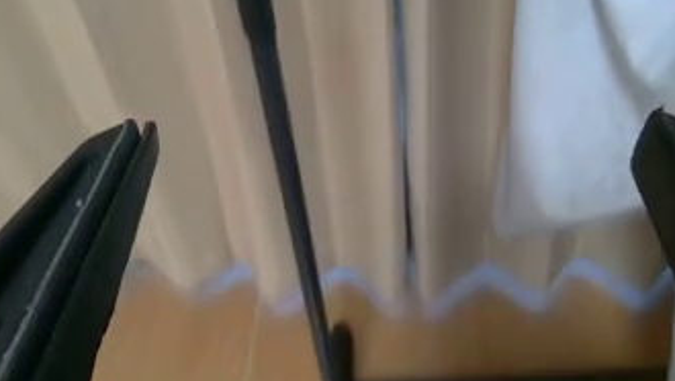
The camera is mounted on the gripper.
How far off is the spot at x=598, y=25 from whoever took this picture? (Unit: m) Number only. 0.610
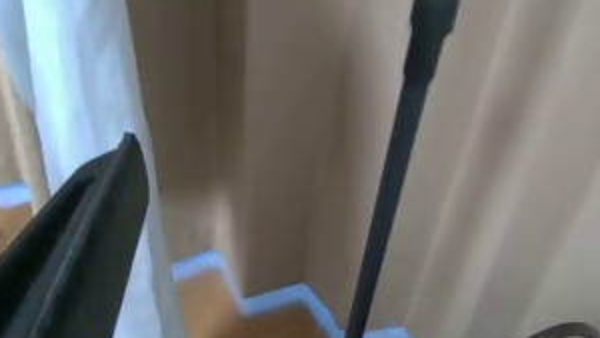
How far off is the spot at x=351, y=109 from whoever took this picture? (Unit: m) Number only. 0.878
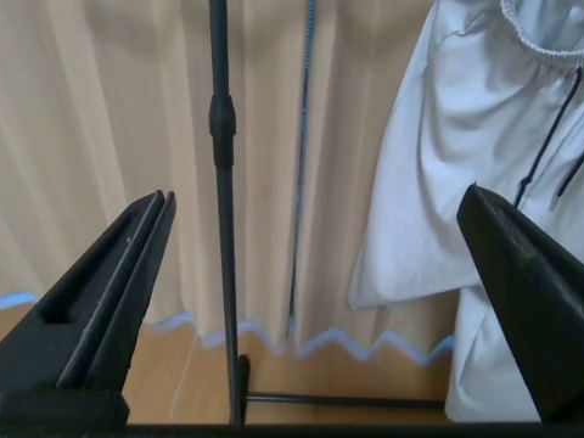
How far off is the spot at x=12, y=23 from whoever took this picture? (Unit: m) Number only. 0.694
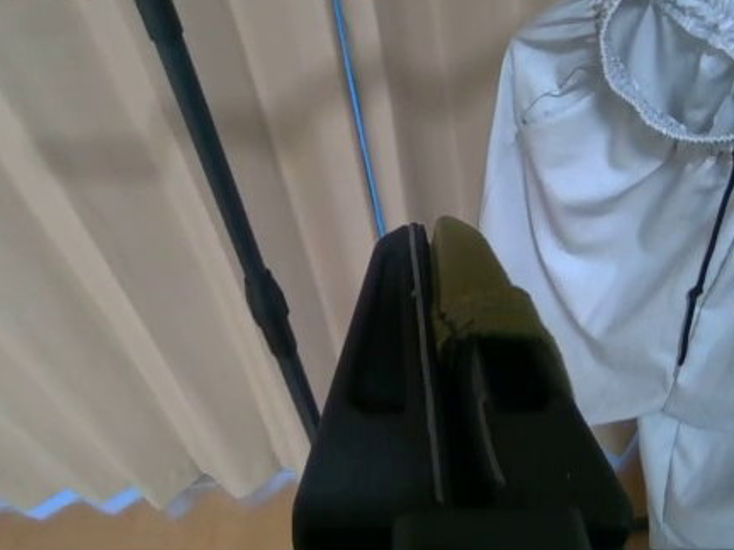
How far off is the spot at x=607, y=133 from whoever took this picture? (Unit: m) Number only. 0.477
